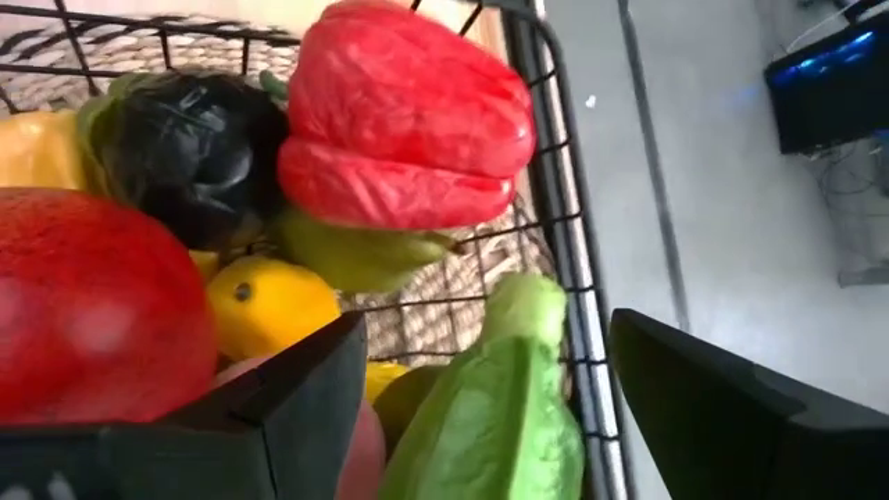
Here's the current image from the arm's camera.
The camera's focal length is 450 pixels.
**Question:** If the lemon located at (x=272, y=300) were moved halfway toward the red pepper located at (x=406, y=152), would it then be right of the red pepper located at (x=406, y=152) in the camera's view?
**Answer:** no

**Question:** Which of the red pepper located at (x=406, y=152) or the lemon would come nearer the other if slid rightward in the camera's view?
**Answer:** the lemon

